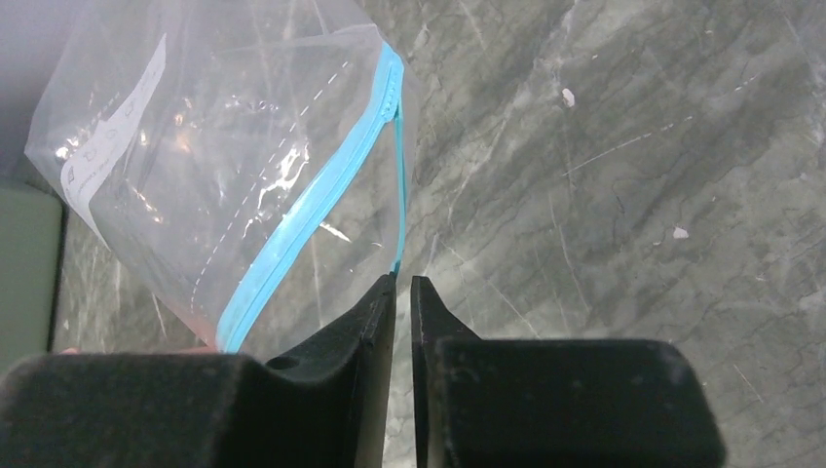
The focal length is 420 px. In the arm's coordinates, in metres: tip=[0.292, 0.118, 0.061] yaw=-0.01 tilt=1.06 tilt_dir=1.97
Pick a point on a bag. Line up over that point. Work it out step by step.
Bag: at (222, 143)
Spot straight below the gripper: (474, 279)
Gap right in the image: about -0.199 m
Gap up in the image: about 0.091 m
Image right, in the arm's axes = (cos(yaw), sin(yaw)) = (cos(-0.01), sin(-0.01)) = (1.000, -0.010)
Image up, in the arm's axes = (-sin(yaw), cos(yaw)) = (0.010, 1.000)
Move = gap right * image right + gap up * image up = -0.199 * (1.000, -0.010) + 0.091 * (0.010, 1.000) = (-0.198, 0.093) m
Target = tip + move = (0.292, 0.118) + (-0.198, 0.093) = (0.094, 0.211) m
Distance to move = sqrt((-0.198)^2 + 0.093^2) = 0.219 m
Already lined up (within 0.02 m)? 0.219 >= 0.02, so no
